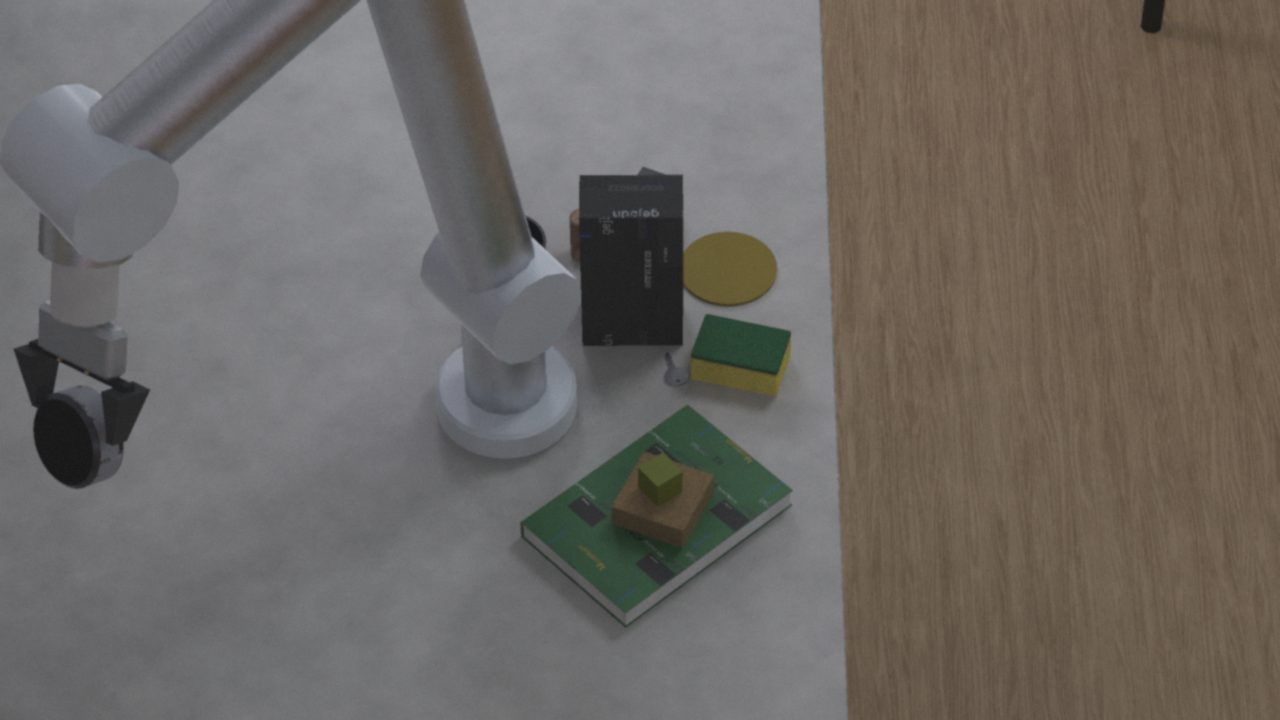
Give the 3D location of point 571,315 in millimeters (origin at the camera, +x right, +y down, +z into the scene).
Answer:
(-64, -42, 3357)

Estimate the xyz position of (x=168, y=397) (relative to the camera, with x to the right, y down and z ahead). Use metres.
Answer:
(-0.461, 0.037, 3.497)

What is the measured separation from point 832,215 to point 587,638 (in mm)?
1357

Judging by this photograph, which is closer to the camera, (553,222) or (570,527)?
(570,527)

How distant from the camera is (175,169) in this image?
370.3cm

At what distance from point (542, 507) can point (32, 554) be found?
48.2 centimetres

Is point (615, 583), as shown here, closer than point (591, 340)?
Yes

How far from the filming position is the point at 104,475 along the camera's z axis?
306.4cm

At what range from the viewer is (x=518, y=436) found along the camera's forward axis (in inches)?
134.58

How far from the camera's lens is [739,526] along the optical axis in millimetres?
3356

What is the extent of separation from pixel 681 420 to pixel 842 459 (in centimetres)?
86.6

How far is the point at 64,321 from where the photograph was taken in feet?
9.86

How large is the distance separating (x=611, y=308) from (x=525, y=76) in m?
0.40

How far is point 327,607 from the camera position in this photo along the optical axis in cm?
332.5

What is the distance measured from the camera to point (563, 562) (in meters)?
3.34

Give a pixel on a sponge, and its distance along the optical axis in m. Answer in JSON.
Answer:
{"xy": [740, 354], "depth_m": 3.478}

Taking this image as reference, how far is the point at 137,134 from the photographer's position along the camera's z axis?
293.3 cm

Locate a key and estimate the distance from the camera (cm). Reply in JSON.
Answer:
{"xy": [675, 373], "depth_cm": 350.9}

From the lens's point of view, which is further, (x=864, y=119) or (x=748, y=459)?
(x=864, y=119)
